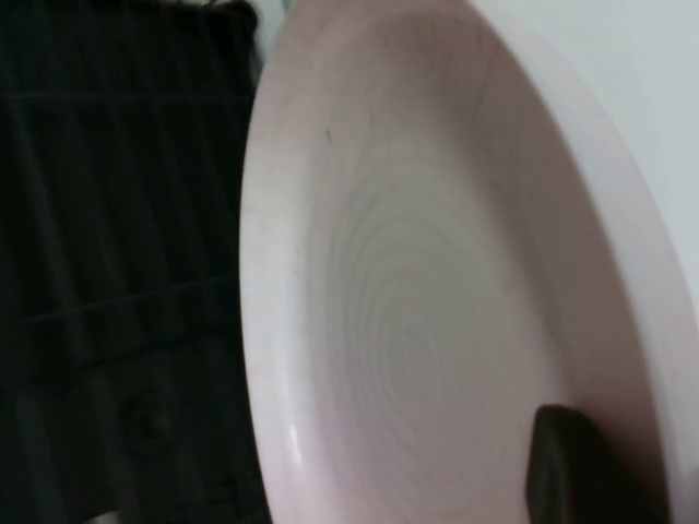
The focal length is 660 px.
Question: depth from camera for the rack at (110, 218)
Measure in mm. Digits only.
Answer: 406

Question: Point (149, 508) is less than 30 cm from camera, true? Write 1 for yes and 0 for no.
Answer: 0

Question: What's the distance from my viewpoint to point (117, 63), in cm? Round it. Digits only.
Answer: 43

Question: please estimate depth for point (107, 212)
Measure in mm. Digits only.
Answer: 406

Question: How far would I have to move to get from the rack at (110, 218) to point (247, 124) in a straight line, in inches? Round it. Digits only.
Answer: 5

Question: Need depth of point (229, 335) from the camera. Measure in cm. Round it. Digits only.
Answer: 45

